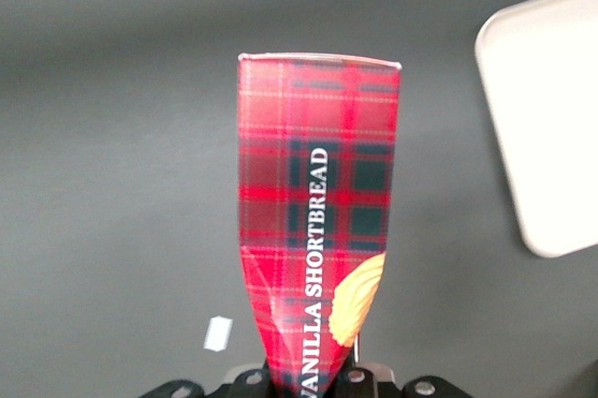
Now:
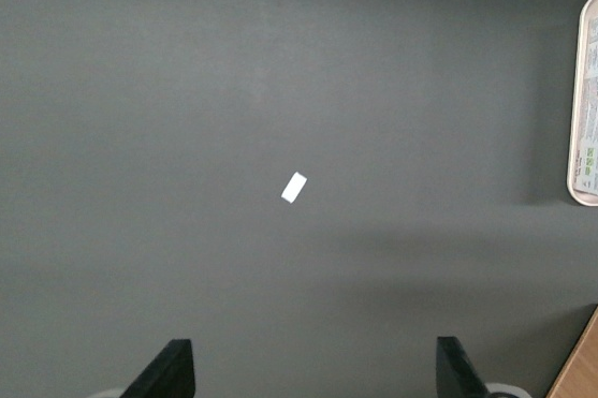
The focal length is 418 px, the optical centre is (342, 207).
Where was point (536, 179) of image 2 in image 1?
[486, 243]
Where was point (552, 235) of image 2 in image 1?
[526, 298]
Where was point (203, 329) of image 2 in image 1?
out of view
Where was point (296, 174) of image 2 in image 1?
[212, 319]
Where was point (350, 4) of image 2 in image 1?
[211, 116]
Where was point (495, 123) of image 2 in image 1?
[419, 196]
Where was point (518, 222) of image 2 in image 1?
[482, 296]
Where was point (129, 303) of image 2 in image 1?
out of view
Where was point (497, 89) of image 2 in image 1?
[409, 158]
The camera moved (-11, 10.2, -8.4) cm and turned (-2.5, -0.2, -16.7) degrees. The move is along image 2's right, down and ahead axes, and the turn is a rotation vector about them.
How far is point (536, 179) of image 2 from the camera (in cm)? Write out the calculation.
Same point in image 1: (486, 243)
Lens distortion: small
Without the rotation = (486, 243) rotated by (2.5, 0.2, 16.7) degrees = (473, 265)
Disparity in y = 265 - 179 = 86 px
Pixels from centre = 265 - 207 = 58 px
Depth = (focal length * move down - pixels from centre * move ahead) / disparity = (418 * 10.2 - 58 * (-8.4)) / 86 = (4263.6 - (-487.2)) / 86 = 4750.8 / 86 = 55.2 cm
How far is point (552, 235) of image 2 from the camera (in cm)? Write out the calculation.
Same point in image 1: (526, 298)
Lens distortion: small
Without the rotation = (526, 298) rotated by (2.5, 0.2, 16.7) degrees = (495, 328)
Disparity in y = 328 - 235 = 93 px
Pixels from centre = 328 - 207 = 121 px
Depth = (focal length * move down - pixels from centre * move ahead) / disparity = (418 * 10.2 - 121 * (-8.4)) / 93 = (4263.6 - (-1016.4)) / 93 = 5280 / 93 = 56.8 cm
